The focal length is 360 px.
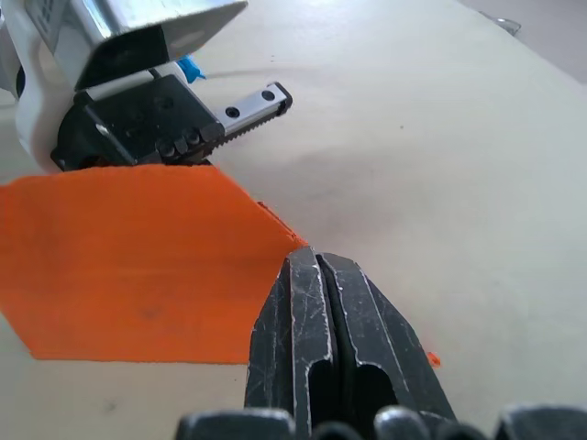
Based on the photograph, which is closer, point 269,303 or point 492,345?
point 269,303

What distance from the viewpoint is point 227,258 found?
0.111 meters

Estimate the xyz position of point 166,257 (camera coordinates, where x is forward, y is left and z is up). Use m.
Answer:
(0.114, 0.041, -0.013)

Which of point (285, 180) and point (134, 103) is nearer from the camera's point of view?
point (134, 103)

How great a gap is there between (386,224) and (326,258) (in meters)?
0.100

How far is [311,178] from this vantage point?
0.632ft

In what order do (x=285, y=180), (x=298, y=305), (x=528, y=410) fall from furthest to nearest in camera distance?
(x=285, y=180), (x=298, y=305), (x=528, y=410)

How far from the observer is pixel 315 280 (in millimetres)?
75

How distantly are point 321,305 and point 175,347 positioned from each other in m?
0.079

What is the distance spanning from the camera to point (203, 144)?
0.411 feet

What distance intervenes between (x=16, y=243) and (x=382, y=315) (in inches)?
4.66

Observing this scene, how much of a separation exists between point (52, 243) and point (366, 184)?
0.468 ft

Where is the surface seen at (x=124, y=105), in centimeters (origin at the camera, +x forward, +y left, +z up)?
(12.0, 5.7, 3.8)

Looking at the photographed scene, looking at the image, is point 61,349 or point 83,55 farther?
point 61,349

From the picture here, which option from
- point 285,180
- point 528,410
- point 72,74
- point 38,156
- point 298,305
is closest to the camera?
point 528,410

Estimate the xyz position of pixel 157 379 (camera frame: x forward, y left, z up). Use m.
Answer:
(0.126, 0.048, -0.058)

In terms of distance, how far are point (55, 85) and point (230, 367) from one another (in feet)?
0.360

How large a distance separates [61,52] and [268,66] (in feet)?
0.640

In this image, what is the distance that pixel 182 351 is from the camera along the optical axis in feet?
0.413

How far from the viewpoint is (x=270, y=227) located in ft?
0.348

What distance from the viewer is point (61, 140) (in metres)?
0.125

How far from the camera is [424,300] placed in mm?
153

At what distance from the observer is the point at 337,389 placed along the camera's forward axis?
0.060 meters
